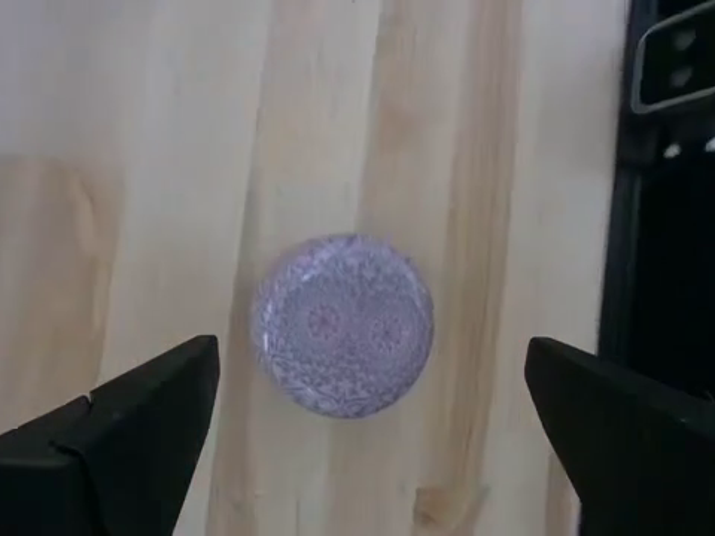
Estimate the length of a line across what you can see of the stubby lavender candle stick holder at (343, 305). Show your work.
True size ~ 7.6 cm
Edges: (290, 395), (397, 254)
Size in the image = sqrt((397 - 290)**2 + (395 - 254)**2) = 177 px
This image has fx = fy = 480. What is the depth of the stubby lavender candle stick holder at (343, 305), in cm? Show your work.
Distance from the camera = focal length * true size / size in the image = 480 * 7.6 / 177 = 20.6 cm
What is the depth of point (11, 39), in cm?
19.5
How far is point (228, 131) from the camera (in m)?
0.228
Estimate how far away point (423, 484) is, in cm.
25.9
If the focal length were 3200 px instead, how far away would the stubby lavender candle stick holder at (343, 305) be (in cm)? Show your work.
Distance from the camera = focal length * true size / size in the image = 3200 * 7.6 / 177 = 137.4 cm
